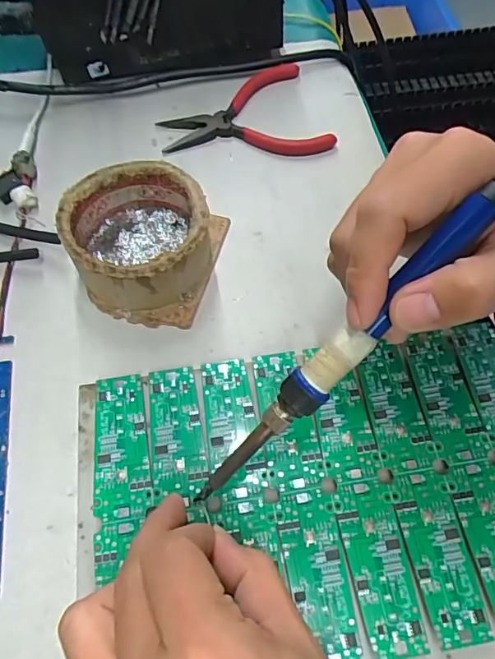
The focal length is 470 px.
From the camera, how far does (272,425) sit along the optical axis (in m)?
0.210

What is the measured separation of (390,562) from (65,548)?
6.17 inches

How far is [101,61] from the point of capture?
14.18 inches

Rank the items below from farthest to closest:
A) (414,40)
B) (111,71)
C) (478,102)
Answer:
(414,40) > (478,102) > (111,71)

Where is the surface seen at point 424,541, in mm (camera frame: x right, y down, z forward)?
(84, 101, 225)

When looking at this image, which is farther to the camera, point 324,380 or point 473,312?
point 324,380

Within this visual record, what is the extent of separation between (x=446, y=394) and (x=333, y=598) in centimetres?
11.9

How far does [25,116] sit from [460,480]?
38.6 centimetres

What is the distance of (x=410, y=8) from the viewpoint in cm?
121.4

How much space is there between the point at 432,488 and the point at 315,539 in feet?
0.210

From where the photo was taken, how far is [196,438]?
9.75 inches

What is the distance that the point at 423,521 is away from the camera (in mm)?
229

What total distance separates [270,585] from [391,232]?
146 millimetres

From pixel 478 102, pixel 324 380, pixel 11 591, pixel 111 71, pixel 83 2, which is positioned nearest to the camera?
pixel 324 380

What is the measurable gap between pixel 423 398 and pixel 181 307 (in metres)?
0.149

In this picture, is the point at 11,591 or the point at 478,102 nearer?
the point at 11,591

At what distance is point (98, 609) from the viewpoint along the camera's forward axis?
17.3 centimetres

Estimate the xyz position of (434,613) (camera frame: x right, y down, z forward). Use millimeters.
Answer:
(84, 127, 212)

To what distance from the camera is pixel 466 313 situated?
174mm

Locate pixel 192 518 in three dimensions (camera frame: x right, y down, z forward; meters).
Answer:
(-0.027, 0.092, 0.230)

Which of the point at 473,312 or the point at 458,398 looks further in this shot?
the point at 458,398

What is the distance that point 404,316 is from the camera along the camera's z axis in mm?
181

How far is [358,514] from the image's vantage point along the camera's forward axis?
23.0 centimetres
